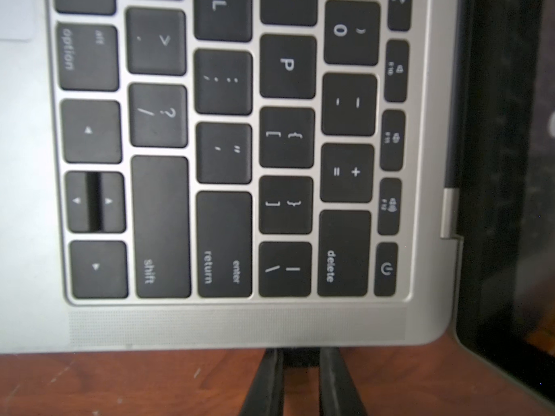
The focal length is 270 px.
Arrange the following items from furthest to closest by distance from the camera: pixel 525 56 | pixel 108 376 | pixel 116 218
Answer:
pixel 108 376 → pixel 116 218 → pixel 525 56

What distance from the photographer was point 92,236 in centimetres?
8.5

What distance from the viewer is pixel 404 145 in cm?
7.9

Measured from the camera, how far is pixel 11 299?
0.088 meters

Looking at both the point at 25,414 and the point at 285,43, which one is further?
the point at 25,414

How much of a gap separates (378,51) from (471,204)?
5.0cm

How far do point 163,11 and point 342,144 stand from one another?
0.060 m

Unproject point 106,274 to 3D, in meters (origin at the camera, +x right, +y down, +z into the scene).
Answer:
(-0.050, 0.018, 0.086)

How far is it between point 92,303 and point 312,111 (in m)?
0.085

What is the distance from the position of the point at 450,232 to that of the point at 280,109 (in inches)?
2.50

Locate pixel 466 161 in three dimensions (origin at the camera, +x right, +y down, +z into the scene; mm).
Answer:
(56, -13, 75)

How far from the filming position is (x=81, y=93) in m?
0.080

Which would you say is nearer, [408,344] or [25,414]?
[408,344]

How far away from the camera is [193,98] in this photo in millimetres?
80

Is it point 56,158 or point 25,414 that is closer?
point 56,158

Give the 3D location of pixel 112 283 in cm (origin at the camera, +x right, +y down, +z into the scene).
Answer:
(-4.9, 2.1, 8.6)

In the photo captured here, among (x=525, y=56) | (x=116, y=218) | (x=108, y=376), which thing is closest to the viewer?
(x=525, y=56)

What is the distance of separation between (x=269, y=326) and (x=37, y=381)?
0.088 metres

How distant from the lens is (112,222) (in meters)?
0.084

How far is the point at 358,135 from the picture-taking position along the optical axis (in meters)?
0.080

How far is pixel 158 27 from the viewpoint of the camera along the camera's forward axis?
0.255 ft

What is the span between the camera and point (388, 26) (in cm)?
7.6

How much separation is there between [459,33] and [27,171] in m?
0.128
